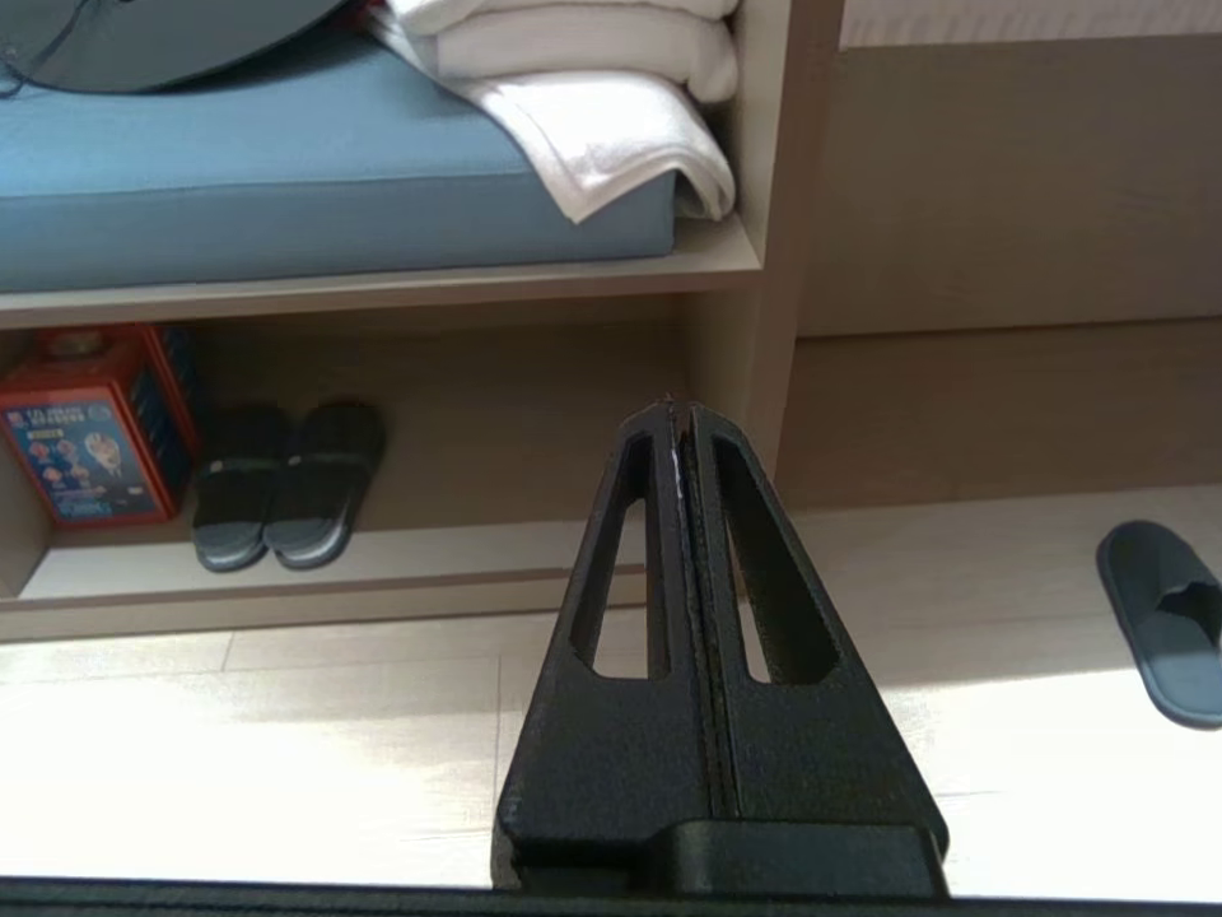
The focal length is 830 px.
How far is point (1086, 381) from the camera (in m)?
1.256
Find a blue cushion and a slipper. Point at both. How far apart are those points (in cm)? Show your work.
Blue cushion: at (306, 167), depth ~ 65.6 cm
Slipper: at (1160, 583), depth ~ 91.7 cm
Difference across the image ~ 93.4 cm
Depth difference = 91.7 - 65.6 = 26.1 cm
Total distance = sqrt(difference across the image**2 + depth difference**2) = sqrt(93.4**2 + 26.1**2) = 97.0 cm
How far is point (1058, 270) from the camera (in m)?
1.300
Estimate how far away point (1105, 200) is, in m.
1.231
